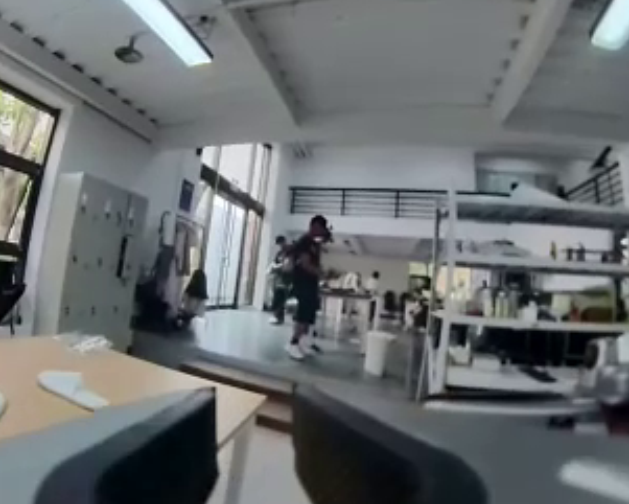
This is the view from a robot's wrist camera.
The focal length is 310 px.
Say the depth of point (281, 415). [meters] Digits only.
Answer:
2.18
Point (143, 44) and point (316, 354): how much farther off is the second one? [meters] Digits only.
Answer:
1.66
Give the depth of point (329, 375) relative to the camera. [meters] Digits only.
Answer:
2.81
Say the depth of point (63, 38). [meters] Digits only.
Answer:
1.62
